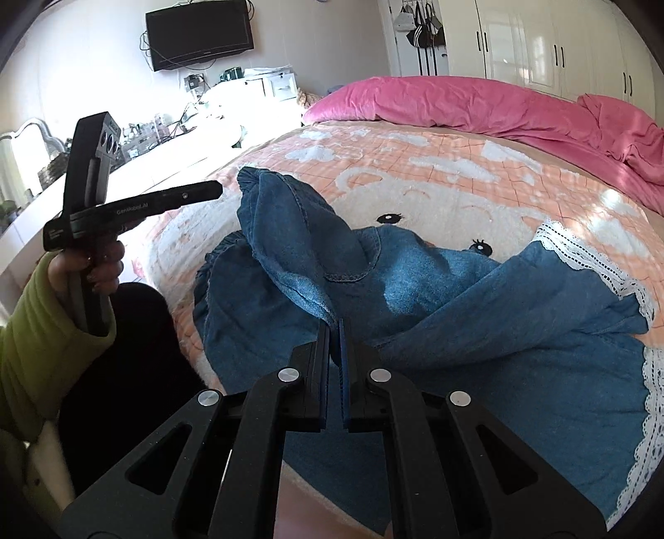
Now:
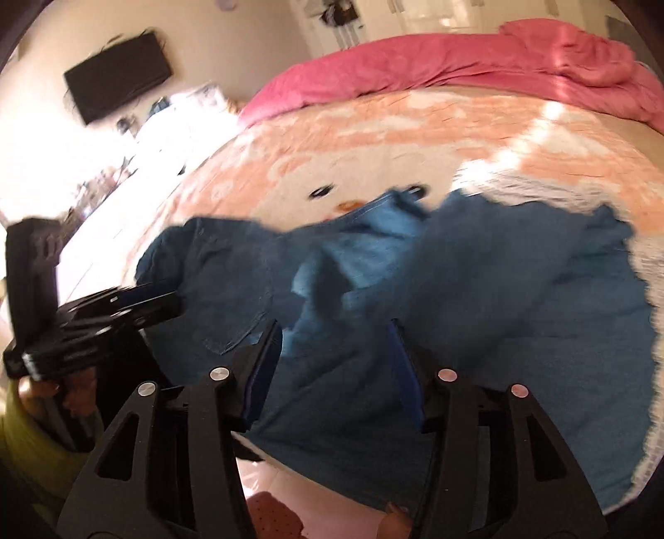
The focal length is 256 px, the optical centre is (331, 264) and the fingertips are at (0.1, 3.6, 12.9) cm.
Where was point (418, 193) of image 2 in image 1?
[481, 251]
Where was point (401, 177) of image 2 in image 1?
[467, 230]
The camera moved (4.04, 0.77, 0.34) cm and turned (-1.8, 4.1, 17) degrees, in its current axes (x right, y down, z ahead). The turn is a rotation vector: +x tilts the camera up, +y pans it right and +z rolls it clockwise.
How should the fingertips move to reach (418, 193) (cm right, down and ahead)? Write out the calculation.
In image 1: (481, 251)
Lens distortion: too large to triangulate
Depth ≈ 24.1 cm
Right of the camera ≈ 8.7 cm
Down from the camera ≈ -7.2 cm
From the fingertips = (right, down, depth) - fingertips = (8.7, -7.2, 24.1) - (0.1, 3.6, 12.9) = (8.6, -10.8, 11.2) cm
Between the fingers? no
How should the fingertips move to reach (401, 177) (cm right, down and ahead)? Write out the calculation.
In image 1: (467, 230)
Lens distortion: too large to triangulate
Depth ≈ 27.0 cm
Right of the camera ≈ 7.8 cm
Down from the camera ≈ -9.8 cm
From the fingertips = (right, down, depth) - fingertips = (7.8, -9.8, 27.0) - (0.1, 3.6, 12.9) = (7.7, -13.4, 14.1) cm
Between the fingers? no
